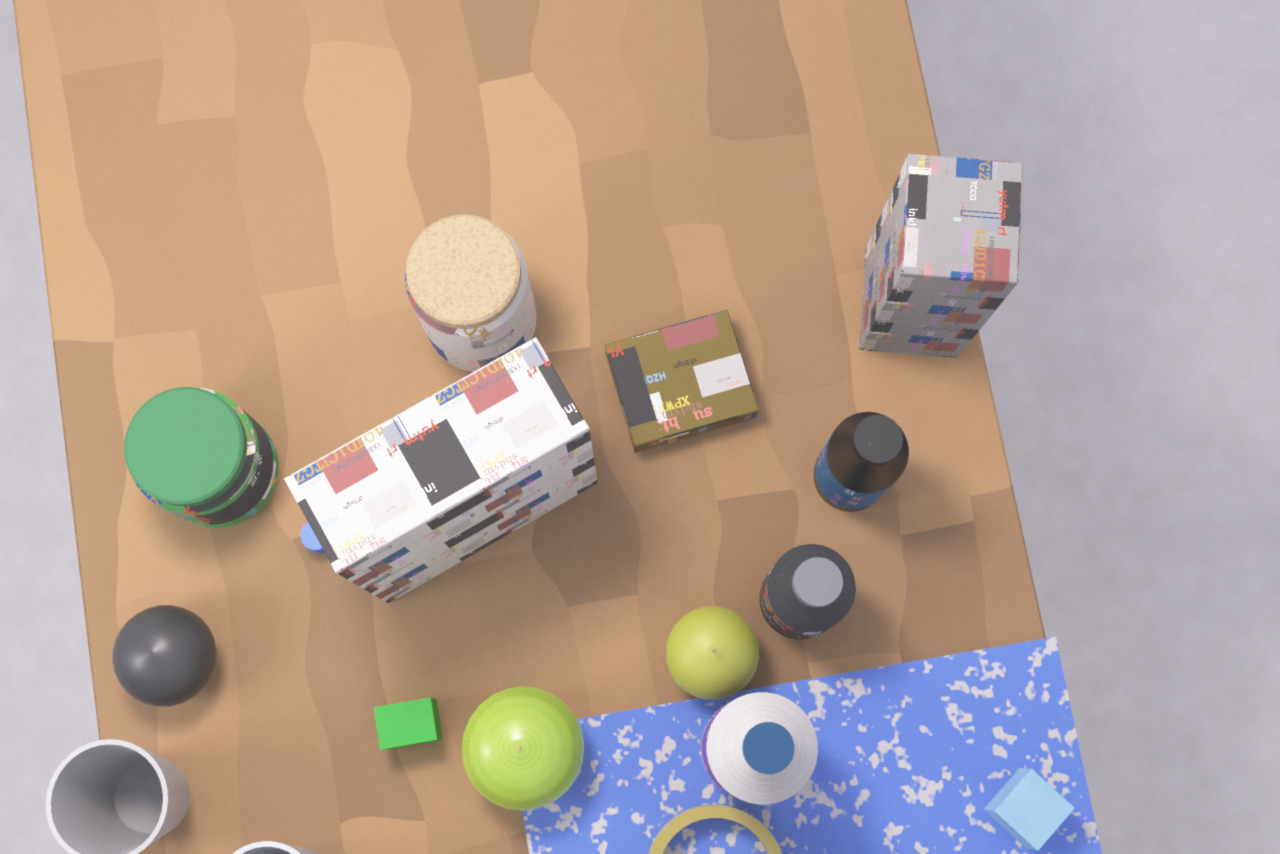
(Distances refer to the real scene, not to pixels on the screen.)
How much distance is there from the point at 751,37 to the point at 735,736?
0.522m

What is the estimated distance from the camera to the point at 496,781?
42.85 inches

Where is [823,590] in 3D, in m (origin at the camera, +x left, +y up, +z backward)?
(-0.113, -0.100, -1.055)

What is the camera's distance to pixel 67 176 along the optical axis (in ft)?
4.048

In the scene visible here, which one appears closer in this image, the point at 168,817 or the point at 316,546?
the point at 168,817

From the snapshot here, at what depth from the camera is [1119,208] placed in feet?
6.931

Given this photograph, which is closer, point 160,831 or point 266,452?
point 160,831

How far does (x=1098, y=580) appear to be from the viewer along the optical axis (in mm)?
2028

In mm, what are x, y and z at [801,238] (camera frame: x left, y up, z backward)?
(-115, 134, -1226)

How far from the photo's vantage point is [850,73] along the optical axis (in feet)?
4.097

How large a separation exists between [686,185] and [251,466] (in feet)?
1.204

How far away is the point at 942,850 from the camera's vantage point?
1.145m

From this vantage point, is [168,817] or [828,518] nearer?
[168,817]

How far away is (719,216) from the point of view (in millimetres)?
1229

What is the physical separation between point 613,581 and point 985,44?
1.219 metres

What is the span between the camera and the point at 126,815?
45.18 inches

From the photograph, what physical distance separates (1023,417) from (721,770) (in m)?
1.129
